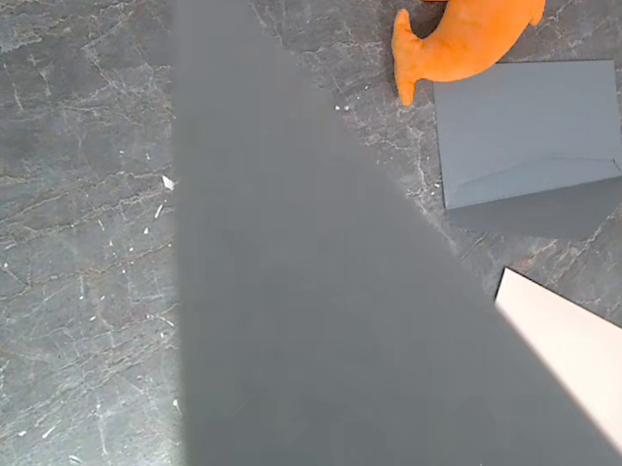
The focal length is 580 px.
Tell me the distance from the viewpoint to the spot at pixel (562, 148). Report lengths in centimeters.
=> 50.2 centimeters.
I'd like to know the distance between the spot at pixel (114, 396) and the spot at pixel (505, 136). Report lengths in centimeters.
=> 33.8 centimeters.
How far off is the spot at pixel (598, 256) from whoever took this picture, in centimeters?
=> 52.7 centimeters.
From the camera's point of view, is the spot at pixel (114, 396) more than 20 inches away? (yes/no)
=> No.
